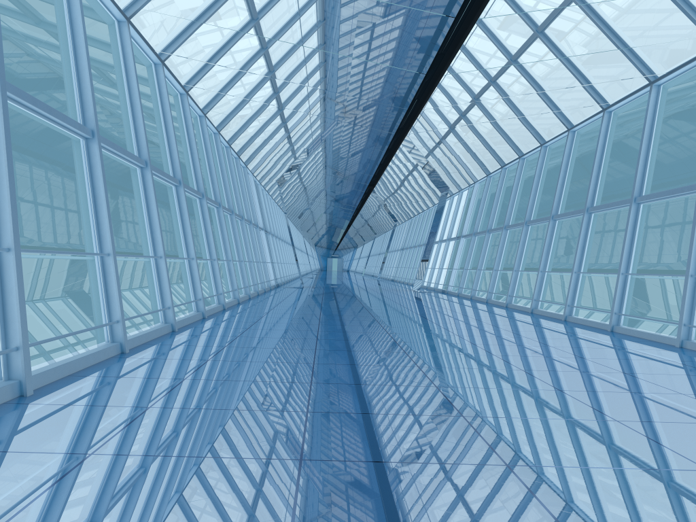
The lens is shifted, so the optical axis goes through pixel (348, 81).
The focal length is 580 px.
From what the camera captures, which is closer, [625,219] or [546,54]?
[546,54]

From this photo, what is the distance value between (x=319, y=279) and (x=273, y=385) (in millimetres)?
36903

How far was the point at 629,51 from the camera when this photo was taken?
8.69m

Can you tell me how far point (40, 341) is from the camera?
4.29 metres

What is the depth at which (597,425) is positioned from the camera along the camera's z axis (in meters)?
3.63

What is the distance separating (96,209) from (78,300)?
902 inches

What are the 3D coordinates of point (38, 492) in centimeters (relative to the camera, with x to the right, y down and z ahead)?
(-124, 164, 230)

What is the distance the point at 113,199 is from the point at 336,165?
13716 millimetres

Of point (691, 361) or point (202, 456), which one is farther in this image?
point (691, 361)

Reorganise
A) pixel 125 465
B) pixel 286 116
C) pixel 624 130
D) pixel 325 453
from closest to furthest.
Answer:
pixel 125 465, pixel 325 453, pixel 286 116, pixel 624 130

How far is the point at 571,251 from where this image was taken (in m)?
30.2

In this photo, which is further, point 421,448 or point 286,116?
point 286,116

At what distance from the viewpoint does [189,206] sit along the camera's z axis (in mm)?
22694

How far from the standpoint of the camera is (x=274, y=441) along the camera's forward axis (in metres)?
3.07

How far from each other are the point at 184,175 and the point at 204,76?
1462 centimetres

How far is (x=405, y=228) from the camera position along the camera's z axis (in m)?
42.9

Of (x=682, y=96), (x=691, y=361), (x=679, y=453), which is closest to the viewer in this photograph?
(x=679, y=453)

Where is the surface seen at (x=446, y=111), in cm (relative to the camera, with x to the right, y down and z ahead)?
(180, 54, 1052)

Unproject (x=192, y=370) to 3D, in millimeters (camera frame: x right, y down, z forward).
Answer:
(-1349, 2504, 4997)

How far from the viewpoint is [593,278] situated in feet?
97.7

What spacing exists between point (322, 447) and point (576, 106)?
10442 mm

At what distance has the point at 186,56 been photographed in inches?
402

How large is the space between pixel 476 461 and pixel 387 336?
528cm
